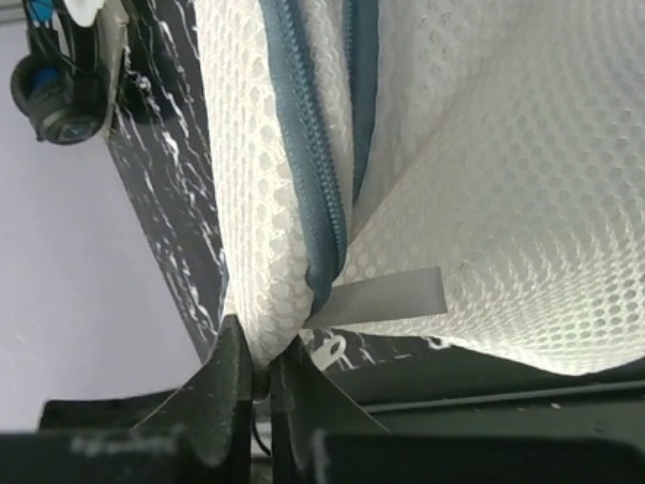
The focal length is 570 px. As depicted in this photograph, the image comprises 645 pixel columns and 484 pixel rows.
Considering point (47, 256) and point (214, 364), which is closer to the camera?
point (214, 364)

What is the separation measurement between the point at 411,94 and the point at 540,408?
23.9 centimetres

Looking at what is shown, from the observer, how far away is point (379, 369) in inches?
17.57

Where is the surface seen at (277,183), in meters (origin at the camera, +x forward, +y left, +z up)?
(0.108, 0.009, 0.011)

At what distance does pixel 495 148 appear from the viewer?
0.539ft

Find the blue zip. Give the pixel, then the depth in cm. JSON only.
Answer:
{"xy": [302, 122], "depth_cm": 10.5}

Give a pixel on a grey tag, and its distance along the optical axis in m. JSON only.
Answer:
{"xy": [382, 297], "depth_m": 0.138}

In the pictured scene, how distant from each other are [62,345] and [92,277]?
10.7cm

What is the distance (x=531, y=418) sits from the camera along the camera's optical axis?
0.331 m

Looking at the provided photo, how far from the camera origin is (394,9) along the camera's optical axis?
0.473 feet

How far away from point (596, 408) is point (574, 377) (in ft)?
0.061

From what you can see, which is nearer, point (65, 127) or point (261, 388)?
point (261, 388)

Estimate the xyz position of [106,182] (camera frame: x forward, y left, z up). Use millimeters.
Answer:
(852, 331, 92)

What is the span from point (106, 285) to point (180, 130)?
1.049 feet

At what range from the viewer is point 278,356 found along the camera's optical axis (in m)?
0.114

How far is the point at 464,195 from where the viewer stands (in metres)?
0.164

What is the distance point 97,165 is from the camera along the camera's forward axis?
85.3 centimetres

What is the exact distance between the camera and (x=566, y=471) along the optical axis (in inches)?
1.33

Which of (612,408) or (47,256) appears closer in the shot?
(612,408)
